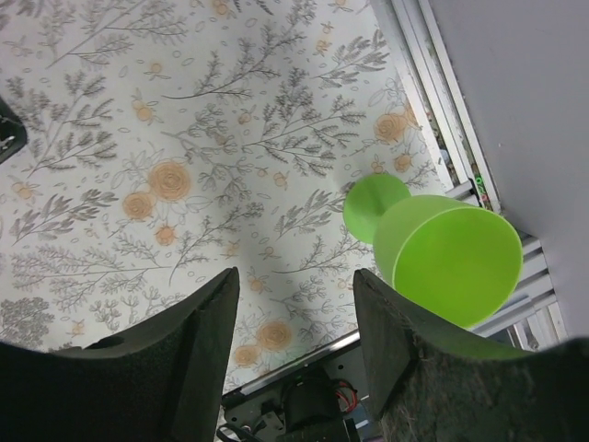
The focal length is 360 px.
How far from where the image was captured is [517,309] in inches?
16.92

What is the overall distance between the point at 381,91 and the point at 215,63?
0.159 meters

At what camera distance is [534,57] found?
0.282 metres

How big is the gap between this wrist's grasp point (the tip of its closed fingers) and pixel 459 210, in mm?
141

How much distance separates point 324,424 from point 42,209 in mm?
335

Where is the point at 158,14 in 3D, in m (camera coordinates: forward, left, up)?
(0.313, 0.122, 0.185)

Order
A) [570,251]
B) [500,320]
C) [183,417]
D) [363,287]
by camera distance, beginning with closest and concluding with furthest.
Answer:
[183,417]
[363,287]
[570,251]
[500,320]

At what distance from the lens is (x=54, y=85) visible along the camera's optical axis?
0.319 metres

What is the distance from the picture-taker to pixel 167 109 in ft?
1.095

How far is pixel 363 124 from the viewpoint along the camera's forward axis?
355 millimetres

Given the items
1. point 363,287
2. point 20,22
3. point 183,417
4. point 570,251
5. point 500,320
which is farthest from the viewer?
point 500,320

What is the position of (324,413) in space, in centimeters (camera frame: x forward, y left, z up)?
(35.6, -2.6, -18.8)

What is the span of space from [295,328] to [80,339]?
0.770 ft

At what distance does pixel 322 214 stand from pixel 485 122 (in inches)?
8.04

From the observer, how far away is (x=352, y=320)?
1.354 ft

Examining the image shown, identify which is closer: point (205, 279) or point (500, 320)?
point (205, 279)

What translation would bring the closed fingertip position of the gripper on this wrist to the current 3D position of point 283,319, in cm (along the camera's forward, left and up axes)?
(25.5, 1.5, -8.8)

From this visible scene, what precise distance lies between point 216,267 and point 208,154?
0.385 ft

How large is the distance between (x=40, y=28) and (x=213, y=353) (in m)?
0.350

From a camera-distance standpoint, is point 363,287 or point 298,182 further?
point 298,182

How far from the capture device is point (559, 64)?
0.265 metres

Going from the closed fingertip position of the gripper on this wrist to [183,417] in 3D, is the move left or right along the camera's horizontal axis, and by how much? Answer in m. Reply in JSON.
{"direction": "left", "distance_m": 0.024}

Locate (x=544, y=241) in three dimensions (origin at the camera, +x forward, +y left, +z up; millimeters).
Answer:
(400, -276, -19)

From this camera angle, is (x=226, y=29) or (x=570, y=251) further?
(x=570, y=251)

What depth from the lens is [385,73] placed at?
1.129 ft

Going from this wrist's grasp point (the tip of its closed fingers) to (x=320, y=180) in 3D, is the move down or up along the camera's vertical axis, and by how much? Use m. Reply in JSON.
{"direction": "up", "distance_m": 0.064}

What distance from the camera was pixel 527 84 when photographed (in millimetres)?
303
